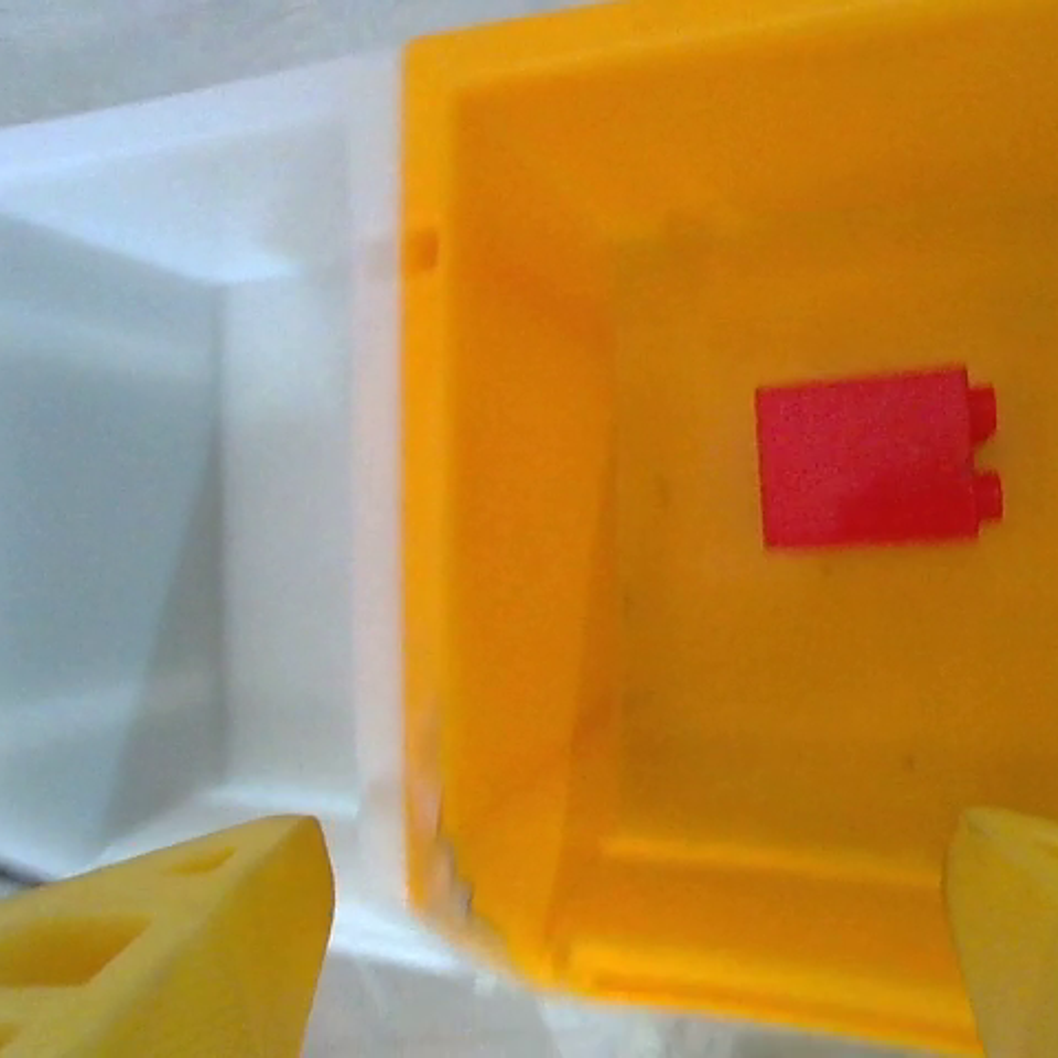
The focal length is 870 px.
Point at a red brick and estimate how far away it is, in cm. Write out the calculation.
Location: (873, 457)
Edges: (760, 467), (977, 453)
Apparent size = √((977 − 760)² + (467 − 453)²) = 217 px
Real size ≈ 3.9 cm
Depth = focal length × real size / apparent size = 870 × 3.9 / 217 = 15.6 cm
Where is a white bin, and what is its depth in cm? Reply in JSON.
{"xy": [104, 508], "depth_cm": 21.2}
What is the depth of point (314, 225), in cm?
19.5
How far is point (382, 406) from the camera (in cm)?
14.2
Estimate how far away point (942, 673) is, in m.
0.18
